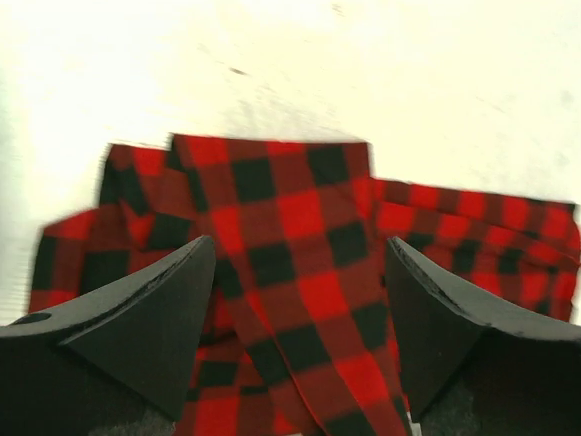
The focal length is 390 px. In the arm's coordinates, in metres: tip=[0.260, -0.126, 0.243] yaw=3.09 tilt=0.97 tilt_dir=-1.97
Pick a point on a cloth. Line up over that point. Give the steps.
Cloth: at (297, 356)
Spot straight below the gripper: (204, 221)
Offset right in the image ≈ 0.077 m
Offset up in the image ≈ -0.119 m
Image right, in the arm's axes = (cos(yaw), sin(yaw)) = (cos(3.09), sin(3.09)) = (-0.999, 0.052)
Image up, in the arm's axes = (-sin(yaw), cos(yaw)) = (-0.052, -0.999)
Move = offset right × image right + offset up × image up = 0.077 × (-0.999, 0.052) + (-0.119) × (-0.052, -0.999) = (-0.071, 0.123) m
Target = tip + move = (0.260, -0.126) + (-0.071, 0.123) = (0.189, -0.003) m
Distance to move = √((-0.071)² + 0.123²) = 0.142 m
Lined up before moving (within 0.02 m)? 0.142 ≥ 0.02, so no
